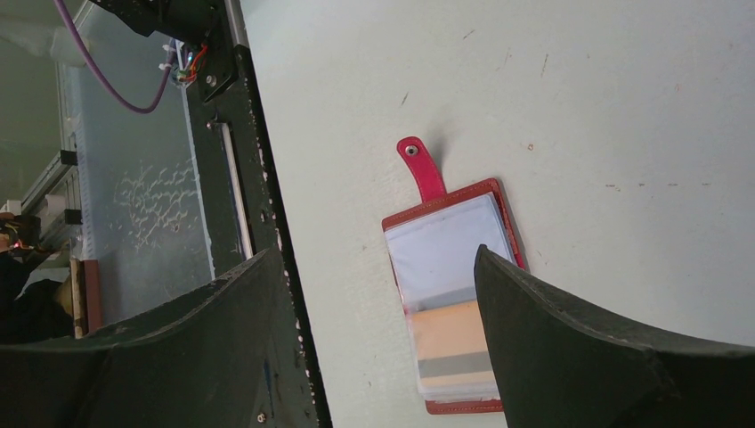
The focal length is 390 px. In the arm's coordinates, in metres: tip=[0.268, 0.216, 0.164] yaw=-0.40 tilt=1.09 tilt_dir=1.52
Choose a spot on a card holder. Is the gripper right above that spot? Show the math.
Card holder: pixel (436, 234)
Going straight down, the gripper lands at: (496, 254)
Gap right in the picture ≈ -0.042 m
Gap up in the picture ≈ 0.016 m
Picture right, in the arm's axes = (cos(yaw), sin(yaw)) = (cos(-0.40), sin(-0.40)) = (0.921, -0.389)
Picture up, in the arm's axes = (-sin(yaw), cos(yaw)) = (0.389, 0.921)
Move = gap right × picture right + gap up × picture up = -0.042 × (0.921, -0.389) + 0.016 × (0.389, 0.921) = (-0.032, 0.031) m
Goal = tip + move = (0.268, 0.216) + (-0.032, 0.031) = (0.236, 0.247) m
Distance to move = √((-0.032)² + 0.031²) = 0.045 m
Lined up (within 0.02 m)? 0.045 ≥ 0.02, so no
